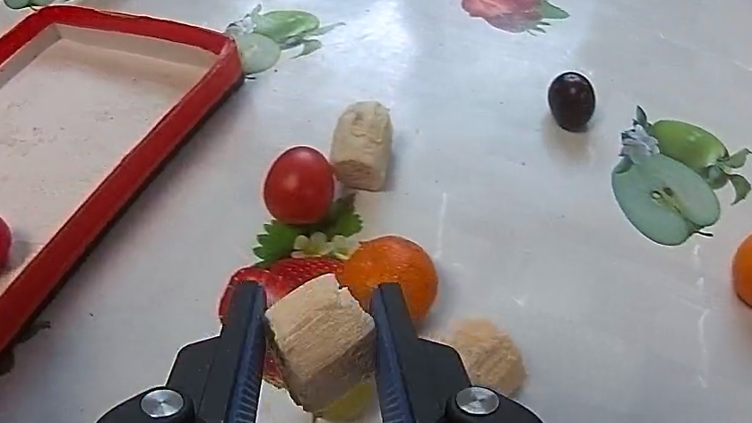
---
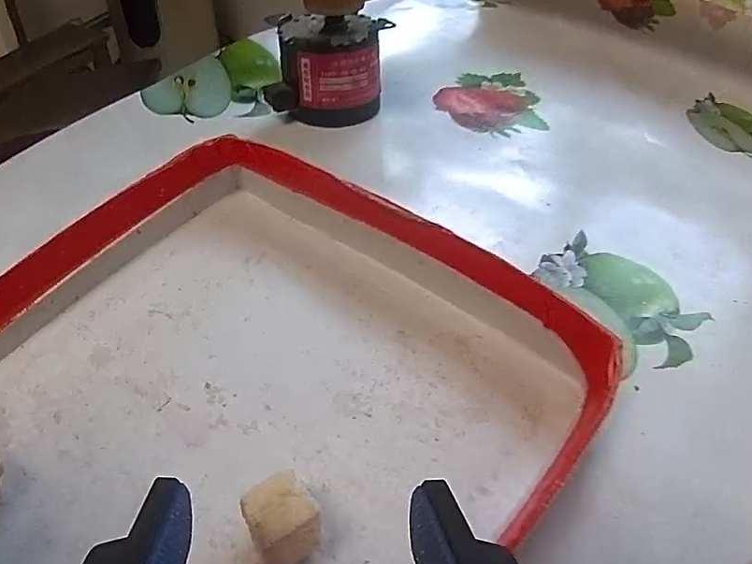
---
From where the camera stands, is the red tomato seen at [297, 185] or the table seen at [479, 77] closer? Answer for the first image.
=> red tomato
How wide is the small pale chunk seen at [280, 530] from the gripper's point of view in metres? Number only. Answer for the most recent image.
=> 0.020
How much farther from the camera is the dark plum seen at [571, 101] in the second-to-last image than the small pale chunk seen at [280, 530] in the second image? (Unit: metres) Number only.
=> 0.106
